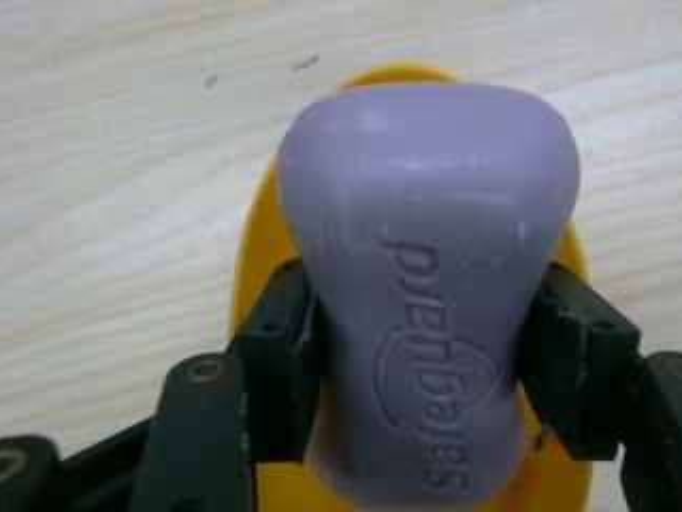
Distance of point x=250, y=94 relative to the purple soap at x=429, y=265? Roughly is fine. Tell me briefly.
approx 0.12 meters
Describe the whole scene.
A black gripper has its two jaws on either side of a purple bar of soap with lettering pressed into it. Beneath the soap is a yellow object with a rounded edge, resting on a pale surface with a wood-grain pattern.
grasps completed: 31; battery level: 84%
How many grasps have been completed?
31 grasps have been completed.
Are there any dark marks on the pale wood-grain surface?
Yes, there are a couple of small dark marks on it.
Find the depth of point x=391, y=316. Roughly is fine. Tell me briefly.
Maybe 0.07 meters.
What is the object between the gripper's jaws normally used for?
Washing hands and body
